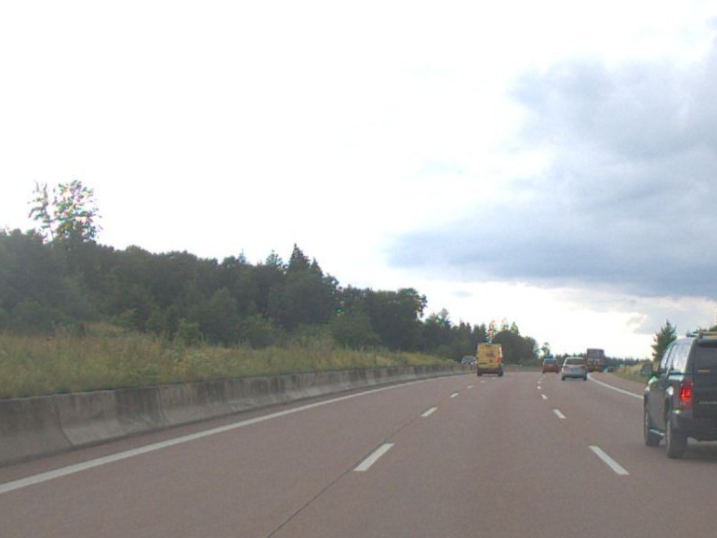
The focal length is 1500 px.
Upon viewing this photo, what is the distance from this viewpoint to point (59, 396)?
2324 cm

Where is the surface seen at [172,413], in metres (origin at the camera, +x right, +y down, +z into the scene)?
(-3.72, 2.78, 30.62)

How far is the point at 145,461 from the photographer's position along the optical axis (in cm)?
2112

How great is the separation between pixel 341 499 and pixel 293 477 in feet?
9.41

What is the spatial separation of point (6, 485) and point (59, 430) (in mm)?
5611

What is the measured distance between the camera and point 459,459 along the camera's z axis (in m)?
21.5

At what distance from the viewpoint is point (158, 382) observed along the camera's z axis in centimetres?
3060

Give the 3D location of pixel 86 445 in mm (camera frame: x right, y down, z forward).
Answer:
(-4225, 2636, 23867)

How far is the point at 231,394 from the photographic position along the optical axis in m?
37.6

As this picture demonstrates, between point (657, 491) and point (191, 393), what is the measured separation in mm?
17763

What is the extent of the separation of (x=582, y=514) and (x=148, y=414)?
15.7 m

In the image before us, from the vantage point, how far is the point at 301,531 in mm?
12841

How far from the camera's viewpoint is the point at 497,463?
829 inches

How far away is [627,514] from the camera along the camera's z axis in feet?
46.6

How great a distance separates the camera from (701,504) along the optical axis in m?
15.3

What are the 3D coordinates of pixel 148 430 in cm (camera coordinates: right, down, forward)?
(-384, 284, 2802)

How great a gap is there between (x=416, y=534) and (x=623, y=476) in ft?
22.4
